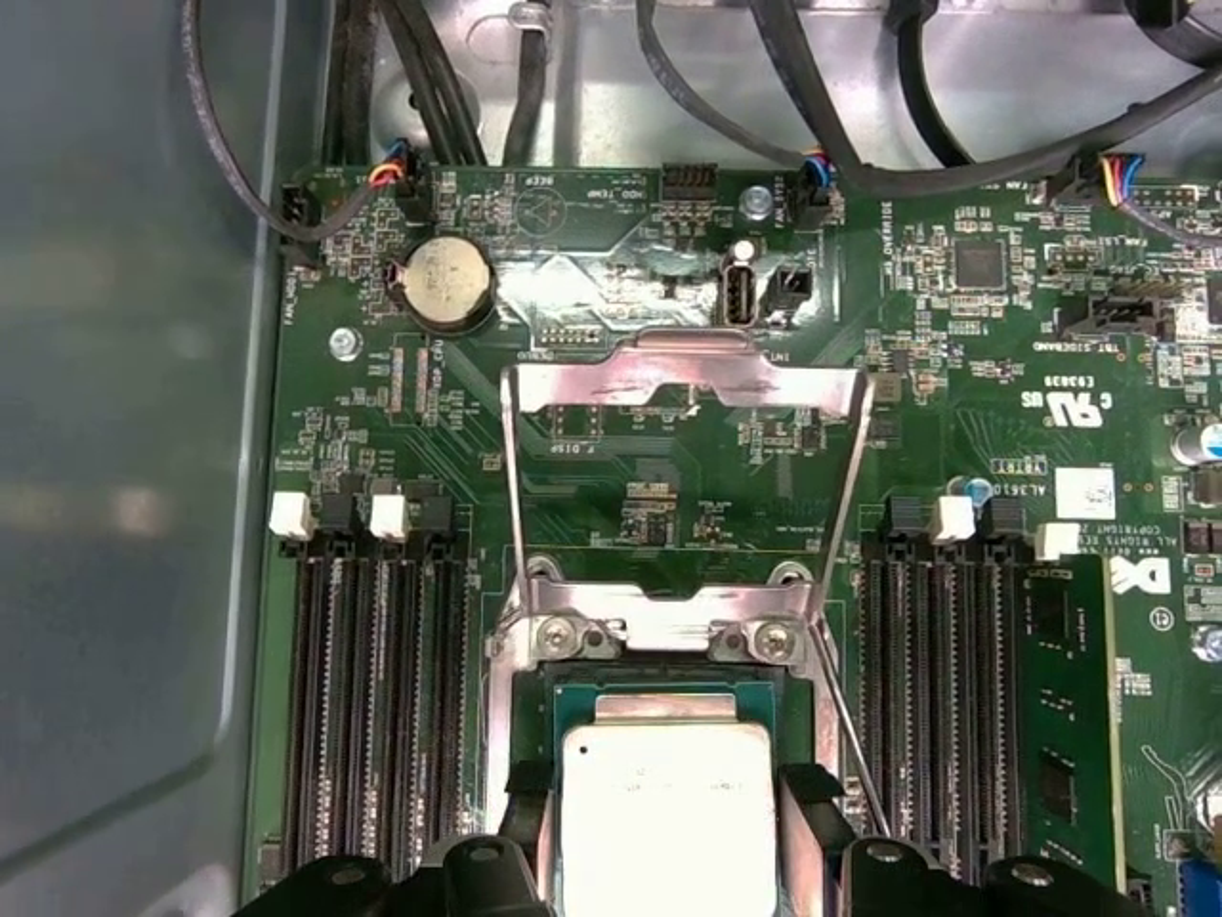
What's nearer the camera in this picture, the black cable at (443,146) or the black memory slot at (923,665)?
the black memory slot
